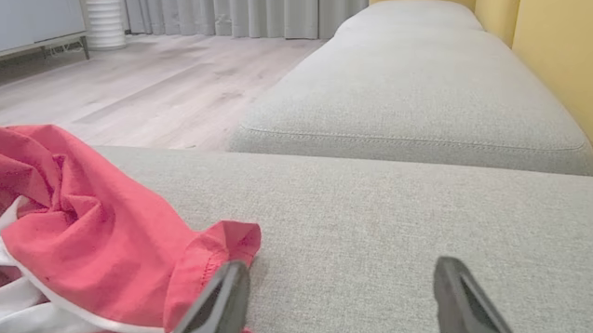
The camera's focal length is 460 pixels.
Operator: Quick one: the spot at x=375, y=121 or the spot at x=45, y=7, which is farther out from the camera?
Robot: The spot at x=45, y=7.
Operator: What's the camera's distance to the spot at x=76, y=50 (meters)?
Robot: About 3.50m.
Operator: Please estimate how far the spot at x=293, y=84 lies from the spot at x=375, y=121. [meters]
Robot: About 0.23m.
